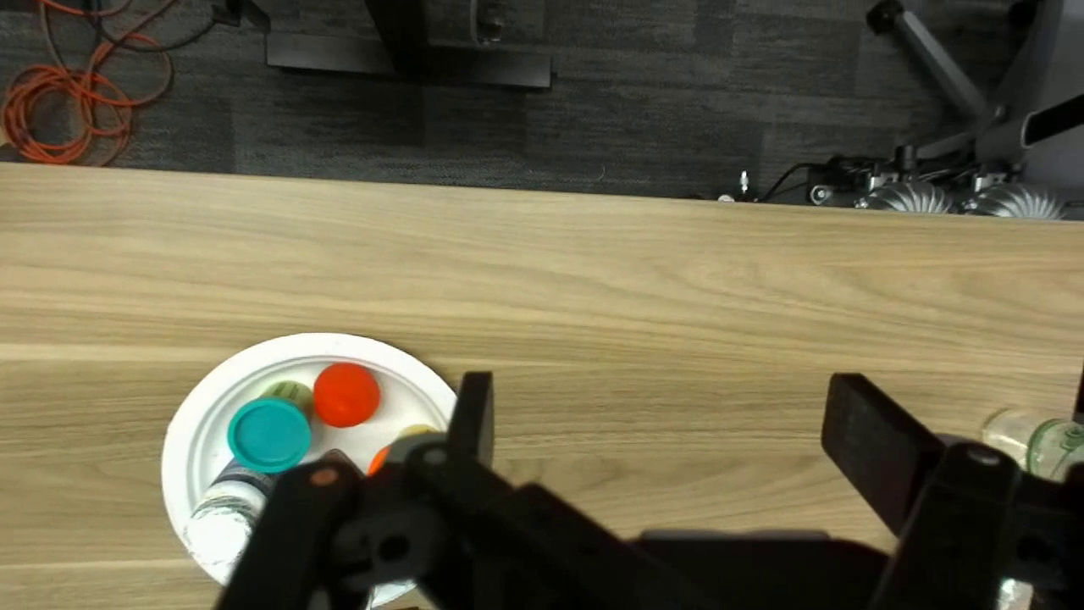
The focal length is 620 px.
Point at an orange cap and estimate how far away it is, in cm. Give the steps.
Pixel: (344, 388)
Opposite edges: (313, 395), (379, 395)
Span in pixels = 379 − 313 = 66 px
Physical span ≈ 4.5 cm
Distance = focal length × physical span ÷ span in pixels = 620 × 4.5 ÷ 66 = 42.3 cm
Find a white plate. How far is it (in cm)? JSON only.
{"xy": [291, 357], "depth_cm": 42.5}
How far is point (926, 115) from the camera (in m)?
1.596
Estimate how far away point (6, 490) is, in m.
0.434
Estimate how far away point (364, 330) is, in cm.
45.0
